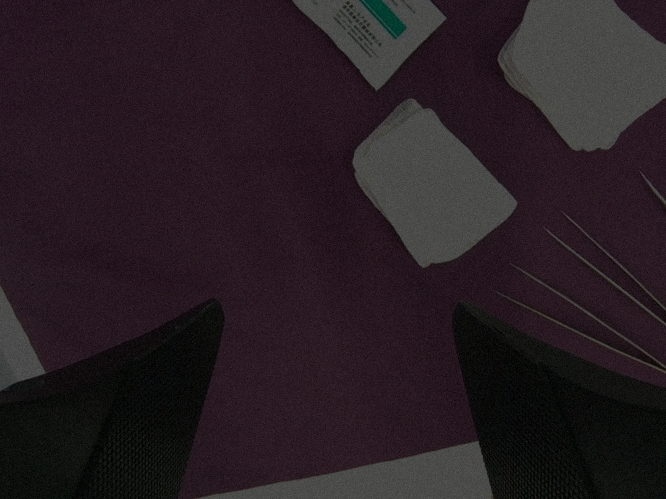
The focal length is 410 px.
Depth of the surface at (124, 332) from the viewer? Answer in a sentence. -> I'd say 0.253 m.
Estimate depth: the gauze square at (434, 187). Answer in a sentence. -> The gauze square at (434, 187) sits about 0.192 m away.
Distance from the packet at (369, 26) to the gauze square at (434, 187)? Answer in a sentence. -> I get 0.086 m.
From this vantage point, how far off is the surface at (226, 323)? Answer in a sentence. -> The surface at (226, 323) sits about 0.243 m away.
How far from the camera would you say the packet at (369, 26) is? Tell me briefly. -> 0.198 m.
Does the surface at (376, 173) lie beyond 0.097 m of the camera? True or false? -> True
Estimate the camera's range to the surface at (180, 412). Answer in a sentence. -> Its depth is about 0.109 m.
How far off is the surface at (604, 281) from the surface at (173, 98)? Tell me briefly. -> roughly 0.258 m
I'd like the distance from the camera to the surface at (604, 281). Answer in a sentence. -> I'd say 0.225 m.
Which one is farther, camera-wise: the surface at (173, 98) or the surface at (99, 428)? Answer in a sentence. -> My answer is the surface at (173, 98).
